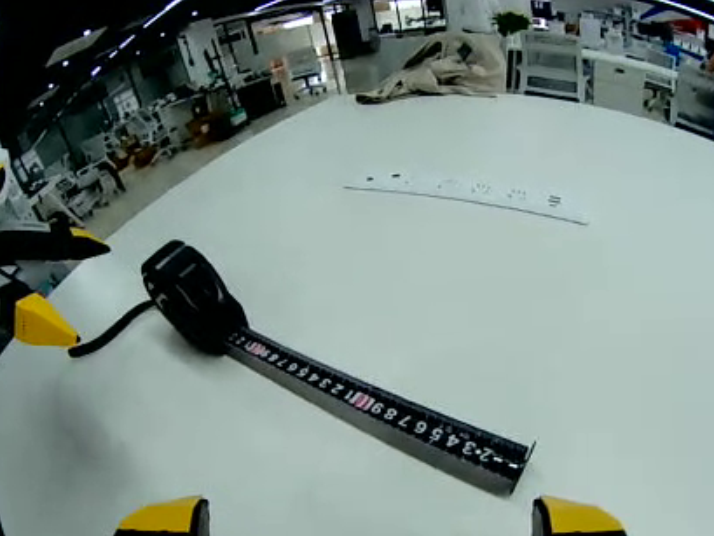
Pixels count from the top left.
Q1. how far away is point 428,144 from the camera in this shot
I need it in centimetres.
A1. approximately 56.5 centimetres

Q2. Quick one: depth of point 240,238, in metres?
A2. approximately 0.439 metres

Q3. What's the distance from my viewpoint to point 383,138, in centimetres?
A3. approximately 62.3 centimetres

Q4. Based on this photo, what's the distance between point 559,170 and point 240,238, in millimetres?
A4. approximately 421 millimetres

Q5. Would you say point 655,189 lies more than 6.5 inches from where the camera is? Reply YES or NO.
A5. YES

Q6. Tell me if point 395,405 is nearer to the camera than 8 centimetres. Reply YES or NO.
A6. NO

